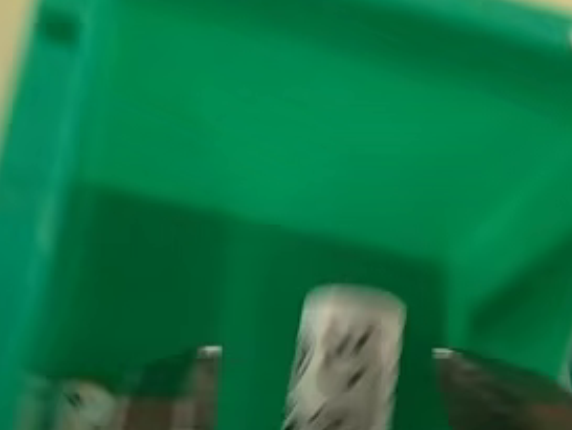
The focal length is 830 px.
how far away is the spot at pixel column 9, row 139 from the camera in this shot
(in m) 0.119 m
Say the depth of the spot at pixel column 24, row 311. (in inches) 4.2 in
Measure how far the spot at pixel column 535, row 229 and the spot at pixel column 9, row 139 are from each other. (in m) 0.114 m
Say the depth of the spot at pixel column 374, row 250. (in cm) 21.0 cm
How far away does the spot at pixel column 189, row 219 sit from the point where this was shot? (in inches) 7.6 in
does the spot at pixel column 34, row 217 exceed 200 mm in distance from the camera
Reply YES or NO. NO
